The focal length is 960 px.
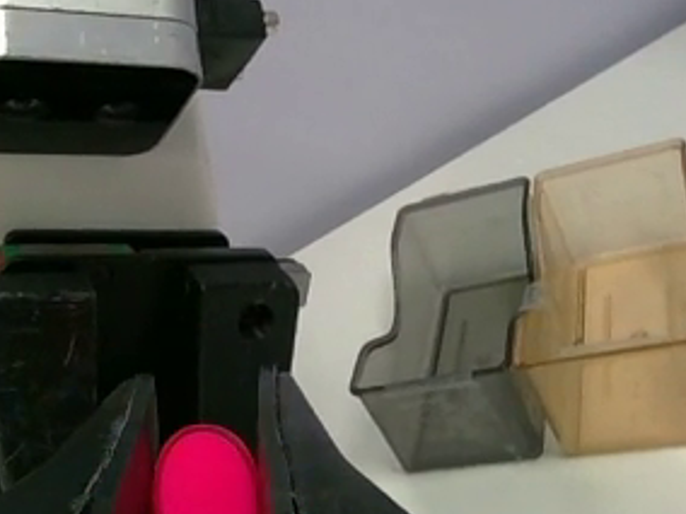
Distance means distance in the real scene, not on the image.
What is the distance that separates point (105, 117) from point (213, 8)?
2.7 centimetres

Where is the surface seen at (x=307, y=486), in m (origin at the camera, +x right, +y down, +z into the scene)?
(-0.004, 0.023, 0.097)

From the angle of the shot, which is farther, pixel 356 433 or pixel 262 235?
pixel 262 235

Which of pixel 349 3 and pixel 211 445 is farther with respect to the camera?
pixel 349 3

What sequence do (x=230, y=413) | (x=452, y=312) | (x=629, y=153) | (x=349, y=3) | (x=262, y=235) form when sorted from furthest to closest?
1. (x=262, y=235)
2. (x=349, y=3)
3. (x=452, y=312)
4. (x=629, y=153)
5. (x=230, y=413)

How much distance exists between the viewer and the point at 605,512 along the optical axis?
42.4cm

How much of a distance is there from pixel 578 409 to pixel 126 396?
1.099ft

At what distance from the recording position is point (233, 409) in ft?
0.600

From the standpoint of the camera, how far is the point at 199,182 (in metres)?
0.196

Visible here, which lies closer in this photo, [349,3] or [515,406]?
[515,406]

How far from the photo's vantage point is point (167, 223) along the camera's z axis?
0.635ft

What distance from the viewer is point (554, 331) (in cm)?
48.6

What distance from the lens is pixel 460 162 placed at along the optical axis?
71.2 centimetres

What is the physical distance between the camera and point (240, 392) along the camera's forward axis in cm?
18.3

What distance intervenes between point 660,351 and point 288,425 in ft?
1.036

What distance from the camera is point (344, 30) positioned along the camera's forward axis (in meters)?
0.690

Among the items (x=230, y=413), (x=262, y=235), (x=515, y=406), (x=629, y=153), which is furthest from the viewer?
(x=262, y=235)

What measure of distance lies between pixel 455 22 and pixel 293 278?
54.8 centimetres

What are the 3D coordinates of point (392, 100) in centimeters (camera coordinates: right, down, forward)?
(3.5, -11.7, 72.5)

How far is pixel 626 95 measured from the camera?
69.5 centimetres

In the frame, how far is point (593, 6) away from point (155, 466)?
693mm

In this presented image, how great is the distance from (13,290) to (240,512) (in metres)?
0.065

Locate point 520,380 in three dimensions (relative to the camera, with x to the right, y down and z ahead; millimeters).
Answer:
(77, 54, 429)
